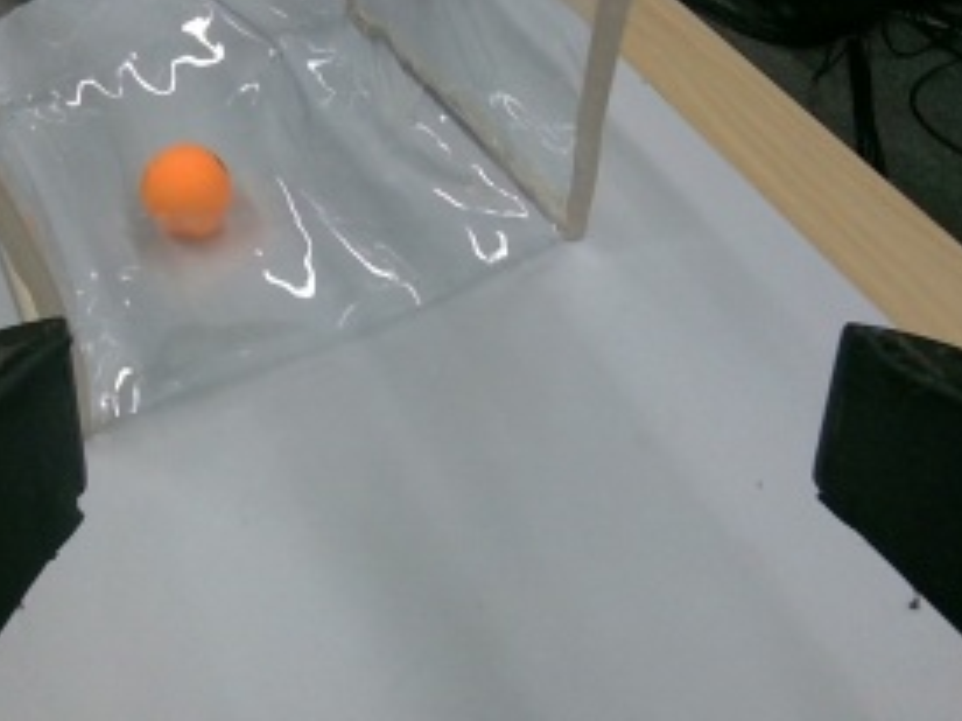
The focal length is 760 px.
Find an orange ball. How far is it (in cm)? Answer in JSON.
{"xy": [187, 176], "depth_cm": 33.9}
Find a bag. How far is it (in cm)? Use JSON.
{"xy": [316, 29], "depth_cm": 44.4}
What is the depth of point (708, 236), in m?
0.373
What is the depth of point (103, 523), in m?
0.280
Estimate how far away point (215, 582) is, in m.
0.271
